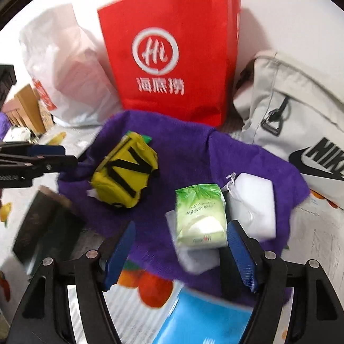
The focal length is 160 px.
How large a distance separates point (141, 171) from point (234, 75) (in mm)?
250

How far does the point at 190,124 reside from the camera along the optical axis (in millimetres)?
262

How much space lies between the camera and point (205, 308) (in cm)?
9.8

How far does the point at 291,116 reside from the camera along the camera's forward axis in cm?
17.5

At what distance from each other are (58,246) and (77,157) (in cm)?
15.5

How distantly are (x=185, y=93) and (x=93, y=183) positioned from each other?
0.663 ft

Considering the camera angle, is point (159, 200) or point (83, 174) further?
point (83, 174)

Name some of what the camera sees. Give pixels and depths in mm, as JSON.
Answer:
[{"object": "green tissue pack", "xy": [200, 214], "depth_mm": 167}, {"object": "flat white sponge-like block", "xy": [255, 201], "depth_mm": 173}]

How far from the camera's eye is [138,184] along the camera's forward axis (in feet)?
0.723

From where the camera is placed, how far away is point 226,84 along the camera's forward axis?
0.225m

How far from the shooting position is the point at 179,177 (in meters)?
0.241

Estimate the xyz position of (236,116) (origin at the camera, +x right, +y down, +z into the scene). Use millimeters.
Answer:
(144, -129, 334)

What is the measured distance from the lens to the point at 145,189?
23.6cm

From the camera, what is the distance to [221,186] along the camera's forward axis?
21.9cm

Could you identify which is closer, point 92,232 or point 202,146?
point 92,232

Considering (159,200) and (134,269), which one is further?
(159,200)

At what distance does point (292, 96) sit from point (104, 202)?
31.0 centimetres

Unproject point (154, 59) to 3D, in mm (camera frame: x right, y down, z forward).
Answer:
(-31, -187, 223)
